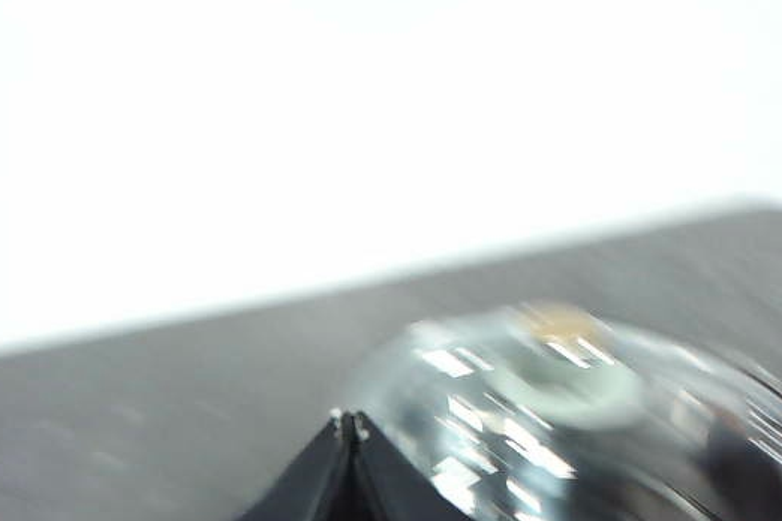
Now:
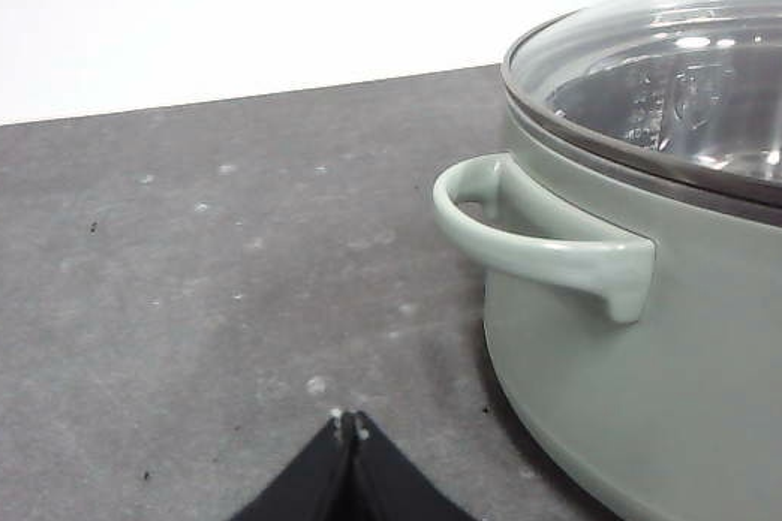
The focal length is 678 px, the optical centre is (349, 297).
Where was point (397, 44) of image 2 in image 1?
[262, 269]
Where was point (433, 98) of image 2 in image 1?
[295, 318]
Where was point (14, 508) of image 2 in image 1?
out of view
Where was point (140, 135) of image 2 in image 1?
[33, 373]
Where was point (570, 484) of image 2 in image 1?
out of view
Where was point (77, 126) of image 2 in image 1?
out of view
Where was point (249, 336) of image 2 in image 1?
out of view
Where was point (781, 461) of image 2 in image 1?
out of view
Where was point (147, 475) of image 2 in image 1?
out of view
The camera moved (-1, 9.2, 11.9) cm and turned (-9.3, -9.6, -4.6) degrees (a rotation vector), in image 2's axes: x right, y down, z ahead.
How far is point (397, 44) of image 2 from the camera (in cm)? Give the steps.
In image 1: (262, 269)
Lens distortion: small
With the camera's turn undone = (262, 269) rotated by (9.3, 9.6, 4.6) degrees = (383, 155)
Parallax in y = 155 - 44 = 111 px
Pixels from centre = 155 - 297 = -142 px
Depth = (focal length * move down - pixels from centre * move ahead) / parallax = (678 * 9.2 - (-142) * 11.9) / 111 = (6237.6 - (-1689.8)) / 111 = 7927.4 / 111 = 71.4 cm
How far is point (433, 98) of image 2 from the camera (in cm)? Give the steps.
In image 1: (295, 318)
Lens distortion: small
With the camera's turn undone = (295, 318) rotated by (9.3, 9.6, 4.6) degrees = (412, 207)
Parallax in y = 207 - 98 = 109 px
Pixels from centre = 207 - 297 = -90 px
Depth = (focal length * move down - pixels from centre * move ahead) / parallax = (678 * 9.2 - (-90) * 11.9) / 109 = (6237.6 - (-1071)) / 109 = 7308.6 / 109 = 67.1 cm
